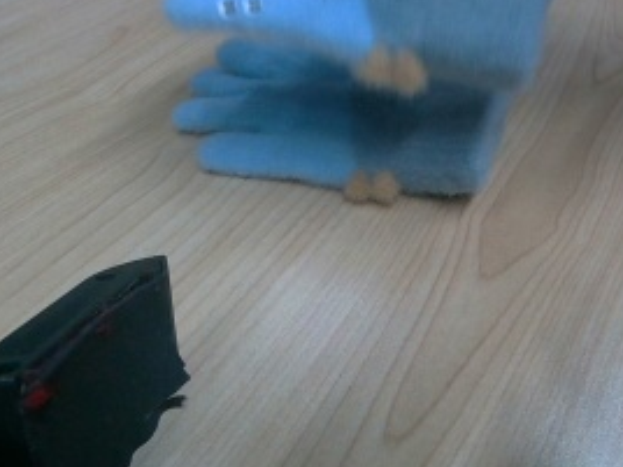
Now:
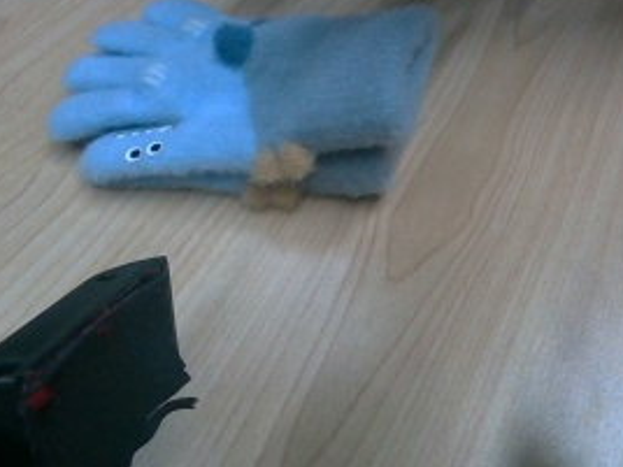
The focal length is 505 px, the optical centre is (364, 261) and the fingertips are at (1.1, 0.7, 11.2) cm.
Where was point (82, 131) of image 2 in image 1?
[203, 122]
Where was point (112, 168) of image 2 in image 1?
[230, 156]
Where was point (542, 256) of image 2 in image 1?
out of view
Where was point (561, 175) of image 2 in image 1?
out of view
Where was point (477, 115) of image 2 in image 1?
[560, 141]
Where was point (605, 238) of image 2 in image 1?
out of view
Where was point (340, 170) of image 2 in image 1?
[439, 168]
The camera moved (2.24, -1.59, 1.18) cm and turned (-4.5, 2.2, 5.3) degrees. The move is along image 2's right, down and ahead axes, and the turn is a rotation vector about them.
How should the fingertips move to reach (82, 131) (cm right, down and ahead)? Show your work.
Same point in image 1: (203, 122)
Lens distortion: small
With the camera's turn undone = (203, 122) rotated by (4.5, -2.2, -5.3) degrees = (163, 93)
Parallax in x = 163 - 82 = 81 px
Pixels from centre = 163 - 364 = -201 px
Depth = (focal length * move right - pixels from centre * move ahead) / parallax = (505 * 2.24 - (-201) * 1.18) / 81 = (1131.2 - (-237.18)) / 81 = 1368.38 / 81 = 16.9 cm
Right of the camera = (x - centre x) * depth / focal length = (82 - 364) * 16.9 / 505 = -9.4 cm
Down from the camera = (y - centre y) * depth / focal length = (131 - 261) * 16.9 / 505 = -4.4 cm
From the fingertips = (right, down, depth) - fingertips = (-9.4, -4.4, 16.9) - (1.1, 0.7, 11.2) = (-10.5, -5.1, 5.7) cm
If I closed now, would that point be between the fingertips? no
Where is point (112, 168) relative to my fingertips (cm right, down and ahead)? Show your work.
Same point in image 1: (230, 156)
Lens distortion: small
With the camera's turn undone = (230, 156) rotated by (4.5, -2.2, -5.3) degrees = (195, 127)
Parallax in x = 195 - 112 = 83 px
Pixels from centre = 195 - 364 = -169 px
Depth = (focal length * move right - pixels from centre * move ahead) / parallax = (505 * 2.24 - (-169) * 1.18) / 83 = (1131.2 - (-199.42)) / 83 = 1330.62 / 83 = 16.0 cm
Right of the camera = (x - centre x) * depth / focal length = (112 - 364) * 16.0 / 505 = -8.0 cm
Down from the camera = (y - centre y) * depth / focal length = (168 - 261) * 16.0 / 505 = -2.9 cm
From the fingertips = (right, down, depth) - fingertips = (-8.0, -2.9, 16.0) - (1.1, 0.7, 11.2) = (-9.1, -3.6, 4.8) cm
If I closed now, would that point be between the fingertips? no
